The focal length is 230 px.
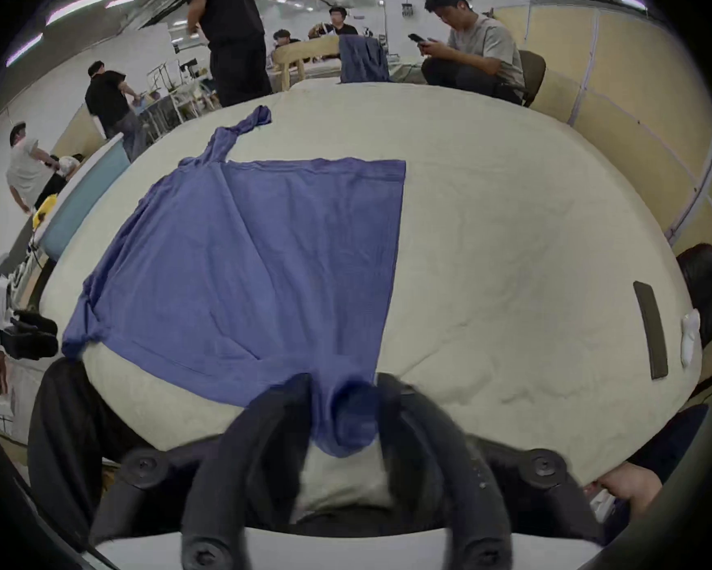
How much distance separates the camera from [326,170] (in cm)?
32.4

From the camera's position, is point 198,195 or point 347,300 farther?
point 198,195

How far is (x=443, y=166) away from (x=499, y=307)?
0.24 meters

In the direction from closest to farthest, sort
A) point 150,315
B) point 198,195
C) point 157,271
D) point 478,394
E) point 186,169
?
point 478,394 → point 150,315 → point 157,271 → point 198,195 → point 186,169

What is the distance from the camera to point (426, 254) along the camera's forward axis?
0.23m

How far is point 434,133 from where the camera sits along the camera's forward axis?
388 millimetres

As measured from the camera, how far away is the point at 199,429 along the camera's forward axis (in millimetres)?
152

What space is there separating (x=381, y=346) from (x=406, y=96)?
2.452ft

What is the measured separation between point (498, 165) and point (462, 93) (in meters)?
0.62

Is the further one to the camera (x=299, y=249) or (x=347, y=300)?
(x=299, y=249)

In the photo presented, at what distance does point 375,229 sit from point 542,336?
8.29 inches

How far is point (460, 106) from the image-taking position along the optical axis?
510 mm

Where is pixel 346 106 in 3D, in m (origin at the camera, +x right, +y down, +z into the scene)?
(-0.023, -0.492, 0.513)

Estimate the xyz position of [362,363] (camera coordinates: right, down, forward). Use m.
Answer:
(0.006, 0.063, 0.178)

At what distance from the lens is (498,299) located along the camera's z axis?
0.20 metres

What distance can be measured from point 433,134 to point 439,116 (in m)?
0.14

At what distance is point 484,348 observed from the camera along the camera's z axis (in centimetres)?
17.8

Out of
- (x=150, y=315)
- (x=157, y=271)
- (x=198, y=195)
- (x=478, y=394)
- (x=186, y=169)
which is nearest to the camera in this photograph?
(x=478, y=394)

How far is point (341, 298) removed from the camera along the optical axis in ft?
0.69

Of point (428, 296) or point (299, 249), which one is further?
point (299, 249)

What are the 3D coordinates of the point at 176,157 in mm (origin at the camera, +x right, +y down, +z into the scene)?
(-540, -383, 484)

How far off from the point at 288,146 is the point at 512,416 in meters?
0.53

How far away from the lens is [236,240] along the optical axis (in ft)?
0.85
